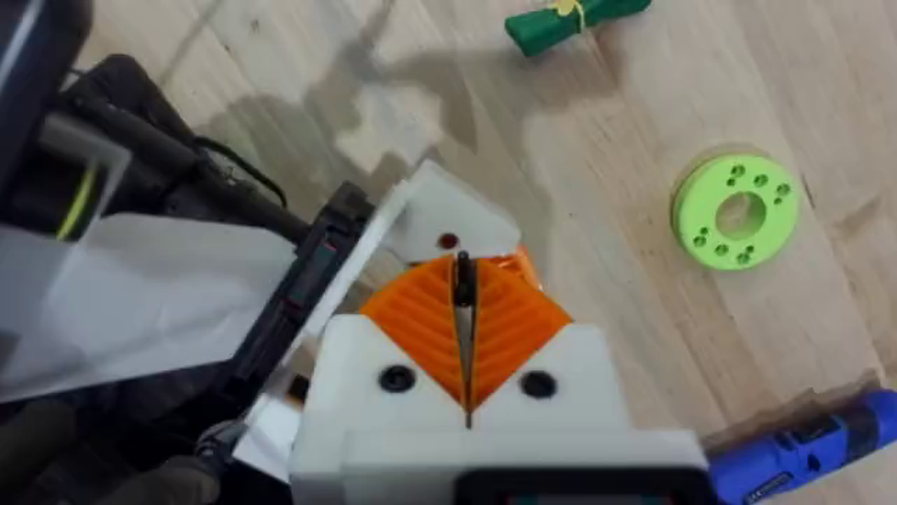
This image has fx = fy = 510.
| depth at the round green disc | 39.6 cm |
| object width the round green disc | 9.0 cm |
